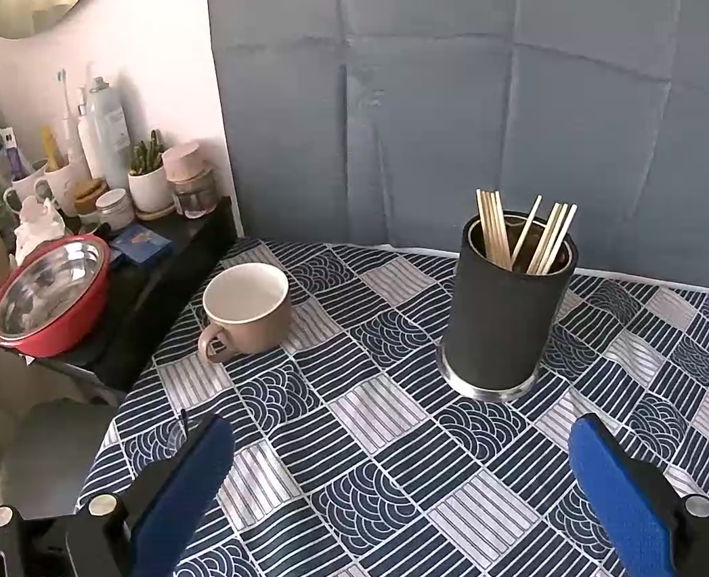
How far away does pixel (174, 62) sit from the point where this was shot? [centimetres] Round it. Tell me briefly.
Measured from the camera, pixel (174, 62) is 50 centimeters away.
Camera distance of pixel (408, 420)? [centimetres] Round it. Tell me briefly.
The z-distance from the camera to pixel (408, 420) is 40 centimeters.
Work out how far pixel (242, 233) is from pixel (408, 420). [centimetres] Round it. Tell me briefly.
The Euclidean distance from pixel (242, 233) to pixel (408, 420) measures 42 centimeters.
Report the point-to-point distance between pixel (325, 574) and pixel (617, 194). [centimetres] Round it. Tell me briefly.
Pixel (325, 574) and pixel (617, 194) sit about 55 centimeters from each other.
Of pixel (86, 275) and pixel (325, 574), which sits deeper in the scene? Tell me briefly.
Between pixel (325, 574) and pixel (86, 275), the one that lies farther from the camera is pixel (86, 275).
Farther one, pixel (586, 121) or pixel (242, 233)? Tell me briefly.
When pixel (586, 121) and pixel (242, 233) are compared by camera distance, the farther is pixel (242, 233).
